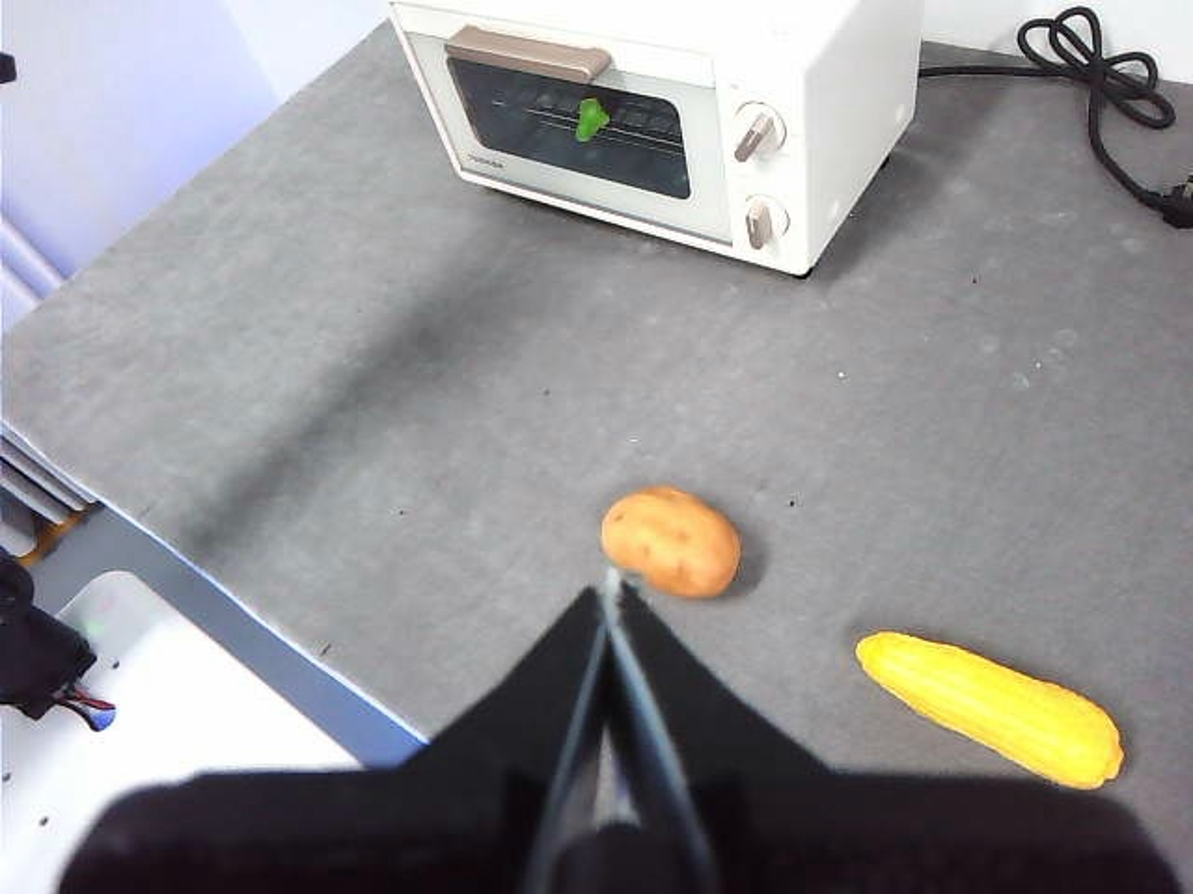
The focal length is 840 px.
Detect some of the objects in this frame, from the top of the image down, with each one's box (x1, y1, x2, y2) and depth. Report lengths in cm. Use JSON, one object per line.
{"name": "white toaster oven", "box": [390, 0, 923, 274], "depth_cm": 54.4}
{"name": "black power cord", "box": [919, 6, 1193, 229], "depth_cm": 71.3}
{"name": "brown potato", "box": [602, 486, 740, 598], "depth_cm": 50.3}
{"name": "yellow corn cob", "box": [856, 631, 1124, 790], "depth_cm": 42.4}

